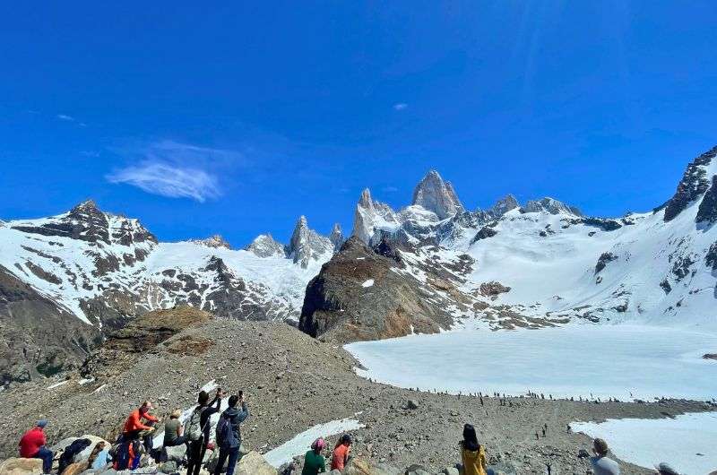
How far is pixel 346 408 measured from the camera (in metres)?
26.5

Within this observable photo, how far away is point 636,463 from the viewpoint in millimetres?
20094

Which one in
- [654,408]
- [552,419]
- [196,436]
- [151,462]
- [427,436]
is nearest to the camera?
[196,436]

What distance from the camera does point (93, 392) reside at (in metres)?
31.6

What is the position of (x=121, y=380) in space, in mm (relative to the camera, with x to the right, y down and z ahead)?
(-18191, 10970, 32062)

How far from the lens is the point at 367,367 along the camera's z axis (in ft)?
164

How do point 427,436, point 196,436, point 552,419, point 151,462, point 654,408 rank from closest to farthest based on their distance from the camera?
1. point 196,436
2. point 151,462
3. point 427,436
4. point 552,419
5. point 654,408

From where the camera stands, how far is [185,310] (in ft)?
147

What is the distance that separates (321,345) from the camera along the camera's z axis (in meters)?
49.8

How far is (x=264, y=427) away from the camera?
82.3 feet

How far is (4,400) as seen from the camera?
3478 cm

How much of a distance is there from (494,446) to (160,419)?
65.8 ft

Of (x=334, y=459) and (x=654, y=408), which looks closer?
(x=334, y=459)

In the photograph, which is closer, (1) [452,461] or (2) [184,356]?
(1) [452,461]

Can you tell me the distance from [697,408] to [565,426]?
51.4 ft

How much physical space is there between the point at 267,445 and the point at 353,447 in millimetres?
5553

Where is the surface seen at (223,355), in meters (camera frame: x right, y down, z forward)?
(-11.19, 9.78, 34.66)

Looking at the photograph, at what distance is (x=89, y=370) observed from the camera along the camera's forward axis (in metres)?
36.8

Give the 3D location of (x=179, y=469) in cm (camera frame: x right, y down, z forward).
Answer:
(-654, 848, 1529)

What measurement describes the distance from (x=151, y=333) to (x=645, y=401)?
44269 mm

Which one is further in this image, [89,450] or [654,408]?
[654,408]

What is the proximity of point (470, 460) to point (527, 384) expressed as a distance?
34664 mm

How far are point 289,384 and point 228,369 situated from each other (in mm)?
5656
